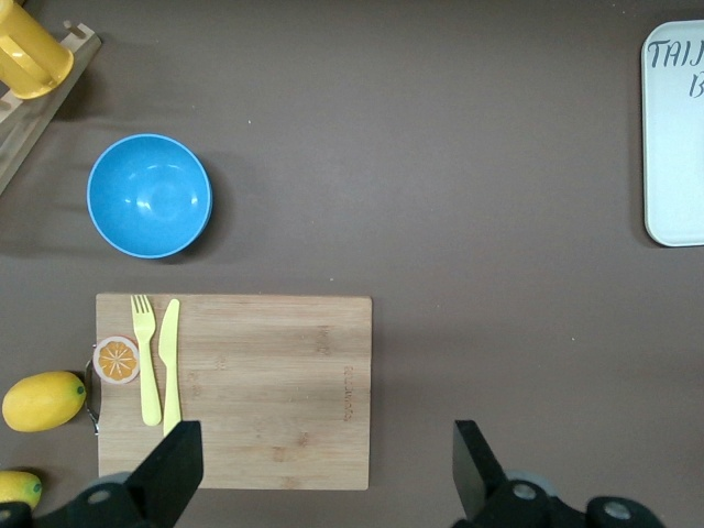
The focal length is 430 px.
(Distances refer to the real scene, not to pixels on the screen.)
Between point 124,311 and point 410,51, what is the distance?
1.516 ft

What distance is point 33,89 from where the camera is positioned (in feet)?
1.425

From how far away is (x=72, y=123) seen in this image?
50.8 cm

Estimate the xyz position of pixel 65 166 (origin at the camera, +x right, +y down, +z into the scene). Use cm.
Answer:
(-35.0, -12.3, 50.9)

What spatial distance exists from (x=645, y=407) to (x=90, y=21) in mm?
825

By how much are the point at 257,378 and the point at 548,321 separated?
1.188 ft

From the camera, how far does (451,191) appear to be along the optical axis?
0.517 m

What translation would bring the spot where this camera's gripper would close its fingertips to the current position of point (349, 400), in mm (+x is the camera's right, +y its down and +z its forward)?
(3, 97, 349)

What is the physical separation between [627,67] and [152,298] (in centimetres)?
63.7

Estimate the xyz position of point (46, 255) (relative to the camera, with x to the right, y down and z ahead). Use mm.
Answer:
(-375, -16, 513)

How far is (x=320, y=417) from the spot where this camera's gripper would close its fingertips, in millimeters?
370

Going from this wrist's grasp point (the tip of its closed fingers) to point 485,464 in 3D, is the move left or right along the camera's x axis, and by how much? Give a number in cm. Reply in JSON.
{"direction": "right", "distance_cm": 4.6}

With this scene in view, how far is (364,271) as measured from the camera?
20.44 inches

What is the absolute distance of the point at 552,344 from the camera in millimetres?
526

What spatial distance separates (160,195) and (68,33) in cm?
22.2

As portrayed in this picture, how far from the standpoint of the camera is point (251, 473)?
515 mm

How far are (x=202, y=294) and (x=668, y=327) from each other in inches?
22.73

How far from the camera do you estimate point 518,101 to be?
0.514m

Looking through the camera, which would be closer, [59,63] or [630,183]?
[59,63]

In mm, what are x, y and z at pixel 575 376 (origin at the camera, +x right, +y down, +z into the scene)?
(275, 135, 528)

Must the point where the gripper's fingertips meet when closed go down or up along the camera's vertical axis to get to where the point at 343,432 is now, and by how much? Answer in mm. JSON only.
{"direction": "down", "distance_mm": 136}

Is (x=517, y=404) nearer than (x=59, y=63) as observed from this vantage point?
No

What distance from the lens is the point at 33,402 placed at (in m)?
0.462

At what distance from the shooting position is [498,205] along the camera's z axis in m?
0.519
